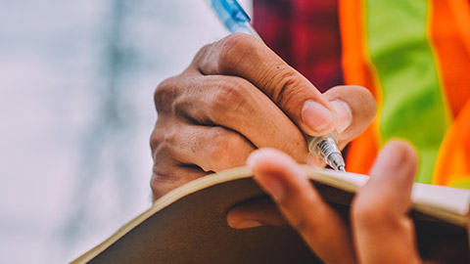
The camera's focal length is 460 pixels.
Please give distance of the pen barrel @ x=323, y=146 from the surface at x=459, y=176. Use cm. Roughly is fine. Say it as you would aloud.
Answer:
Ten centimetres
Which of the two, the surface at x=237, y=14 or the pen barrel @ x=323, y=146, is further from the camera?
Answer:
The surface at x=237, y=14
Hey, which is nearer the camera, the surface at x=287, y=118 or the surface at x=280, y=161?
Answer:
The surface at x=280, y=161
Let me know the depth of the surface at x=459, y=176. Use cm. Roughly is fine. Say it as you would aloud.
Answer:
Twenty-four centimetres
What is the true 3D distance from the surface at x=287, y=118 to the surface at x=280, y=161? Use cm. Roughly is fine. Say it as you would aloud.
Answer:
Eight centimetres
